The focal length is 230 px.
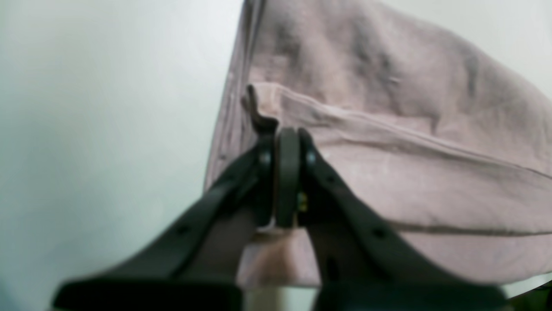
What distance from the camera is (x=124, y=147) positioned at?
0.387 ft

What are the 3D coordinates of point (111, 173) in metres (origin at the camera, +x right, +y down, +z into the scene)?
(-0.085, 0.008, 0.117)

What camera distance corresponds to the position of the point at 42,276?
11.1cm

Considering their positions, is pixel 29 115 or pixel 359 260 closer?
pixel 359 260

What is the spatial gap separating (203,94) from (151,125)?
0.031 metres

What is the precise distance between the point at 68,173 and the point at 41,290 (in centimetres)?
5.9

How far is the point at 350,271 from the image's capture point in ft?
0.225

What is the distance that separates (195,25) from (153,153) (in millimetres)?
71

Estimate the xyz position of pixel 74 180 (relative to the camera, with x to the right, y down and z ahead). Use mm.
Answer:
(-100, 11, 112)

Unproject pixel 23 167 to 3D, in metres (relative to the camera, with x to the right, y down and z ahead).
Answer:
(-0.119, 0.005, 0.106)

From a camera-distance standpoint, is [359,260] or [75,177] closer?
[359,260]

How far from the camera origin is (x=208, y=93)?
0.421 feet

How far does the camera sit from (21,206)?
4.20 inches

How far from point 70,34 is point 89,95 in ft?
0.094

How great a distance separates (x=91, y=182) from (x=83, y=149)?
17 mm

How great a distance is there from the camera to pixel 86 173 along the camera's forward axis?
114 mm

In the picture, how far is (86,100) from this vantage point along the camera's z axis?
111 mm

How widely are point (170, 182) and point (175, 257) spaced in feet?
0.260

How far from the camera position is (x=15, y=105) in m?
0.103

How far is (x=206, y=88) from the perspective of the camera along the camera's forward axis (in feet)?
0.419
